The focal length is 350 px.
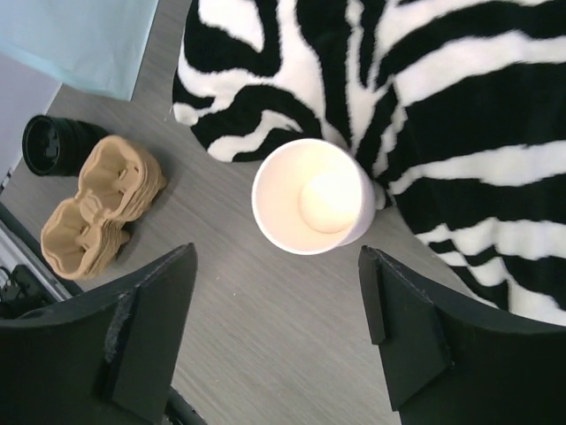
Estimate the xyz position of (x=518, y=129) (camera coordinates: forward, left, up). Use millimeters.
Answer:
(231, -158, 56)

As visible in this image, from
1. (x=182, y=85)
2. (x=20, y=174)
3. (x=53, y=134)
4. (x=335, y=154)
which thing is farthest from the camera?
(x=20, y=174)

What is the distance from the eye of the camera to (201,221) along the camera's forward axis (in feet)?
1.69

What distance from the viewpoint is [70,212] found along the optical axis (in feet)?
1.67

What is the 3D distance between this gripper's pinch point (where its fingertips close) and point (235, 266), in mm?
354

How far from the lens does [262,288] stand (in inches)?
18.77

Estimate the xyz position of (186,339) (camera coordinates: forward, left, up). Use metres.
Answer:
(0.508, 0.145, -0.187)

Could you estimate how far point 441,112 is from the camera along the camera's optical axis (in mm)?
253

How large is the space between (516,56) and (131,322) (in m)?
0.28

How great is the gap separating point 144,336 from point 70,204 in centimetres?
49.0

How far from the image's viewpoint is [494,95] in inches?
9.29

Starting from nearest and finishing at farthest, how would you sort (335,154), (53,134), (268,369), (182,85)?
1. (335,154)
2. (182,85)
3. (268,369)
4. (53,134)

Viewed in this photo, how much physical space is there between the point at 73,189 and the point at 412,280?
0.65m

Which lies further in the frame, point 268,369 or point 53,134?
point 53,134

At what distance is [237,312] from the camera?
485mm

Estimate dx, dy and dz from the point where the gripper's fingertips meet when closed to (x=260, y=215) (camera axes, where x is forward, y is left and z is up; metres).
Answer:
(0.129, 0.016, 0.015)

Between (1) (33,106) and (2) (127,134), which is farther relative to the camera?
(1) (33,106)

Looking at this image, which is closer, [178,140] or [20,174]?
[178,140]

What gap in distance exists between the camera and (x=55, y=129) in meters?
0.48

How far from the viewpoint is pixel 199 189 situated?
0.52 meters

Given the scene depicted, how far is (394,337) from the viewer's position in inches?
4.41

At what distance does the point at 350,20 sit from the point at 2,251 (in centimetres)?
72.4

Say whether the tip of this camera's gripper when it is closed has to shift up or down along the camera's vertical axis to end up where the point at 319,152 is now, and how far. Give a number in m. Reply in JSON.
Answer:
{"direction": "up", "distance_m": 0.065}

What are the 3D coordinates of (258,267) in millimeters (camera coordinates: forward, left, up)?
(481, 35, -77)

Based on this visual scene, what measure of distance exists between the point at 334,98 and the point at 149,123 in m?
0.36

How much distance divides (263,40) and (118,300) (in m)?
0.32

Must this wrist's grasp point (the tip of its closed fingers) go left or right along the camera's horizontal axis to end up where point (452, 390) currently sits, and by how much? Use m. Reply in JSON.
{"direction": "right", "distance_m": 0.039}
